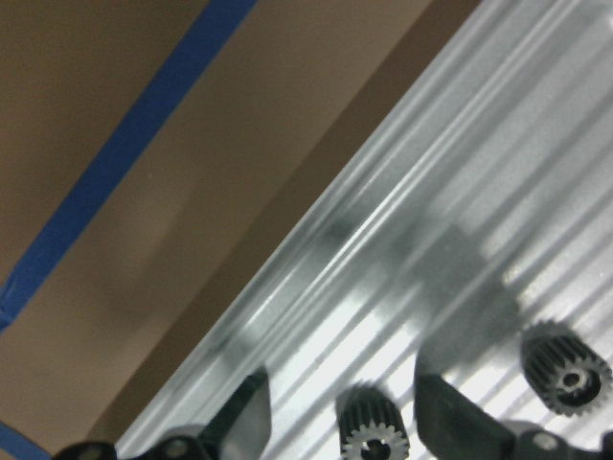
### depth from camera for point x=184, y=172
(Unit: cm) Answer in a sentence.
The distance between the lens and point x=184, y=172 is 13.1 cm.

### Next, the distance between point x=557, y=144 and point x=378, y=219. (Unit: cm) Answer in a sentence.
Point x=557, y=144 and point x=378, y=219 sit about 5.3 cm from each other.

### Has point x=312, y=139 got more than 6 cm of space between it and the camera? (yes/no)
Yes.

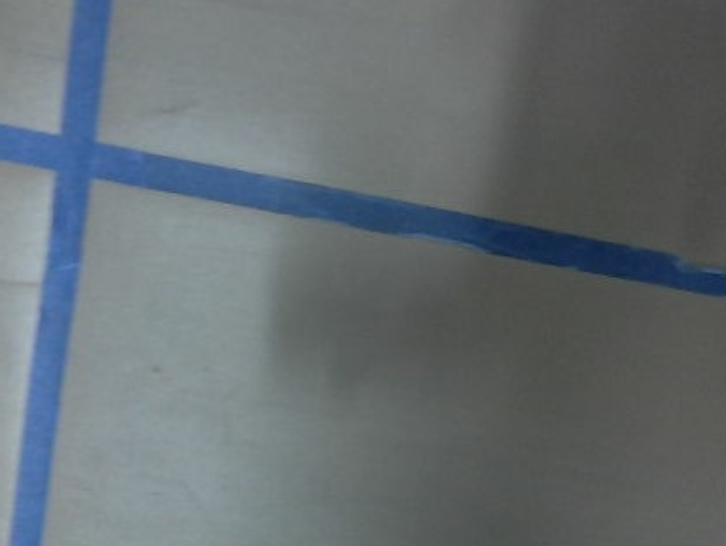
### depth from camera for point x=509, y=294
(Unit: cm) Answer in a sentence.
The distance between the lens and point x=509, y=294 is 24.0 cm.

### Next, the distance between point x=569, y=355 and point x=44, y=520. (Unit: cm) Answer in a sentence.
Point x=569, y=355 and point x=44, y=520 sit about 17.1 cm from each other.

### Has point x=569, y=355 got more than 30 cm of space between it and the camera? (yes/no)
No.

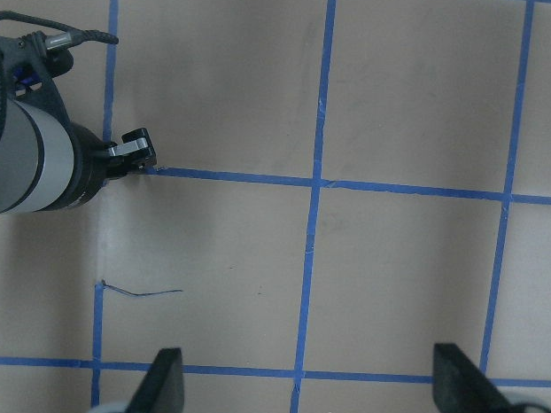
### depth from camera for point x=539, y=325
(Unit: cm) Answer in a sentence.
The distance between the lens and point x=539, y=325 is 52.9 cm.

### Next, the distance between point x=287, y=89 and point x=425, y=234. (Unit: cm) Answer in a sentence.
Point x=287, y=89 and point x=425, y=234 sit about 24.3 cm from each other.

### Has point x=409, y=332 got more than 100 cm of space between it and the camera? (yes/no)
No.

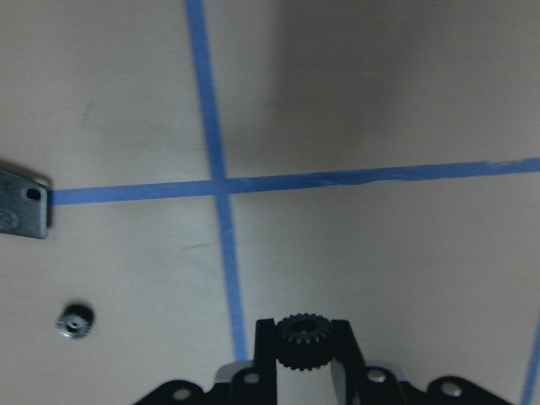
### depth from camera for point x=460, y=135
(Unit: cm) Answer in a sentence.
The distance between the lens and point x=460, y=135 is 24.9 cm.

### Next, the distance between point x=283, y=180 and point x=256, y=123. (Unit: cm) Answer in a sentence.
Point x=283, y=180 and point x=256, y=123 sit about 4.1 cm from each other.

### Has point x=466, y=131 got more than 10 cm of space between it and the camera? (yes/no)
Yes.

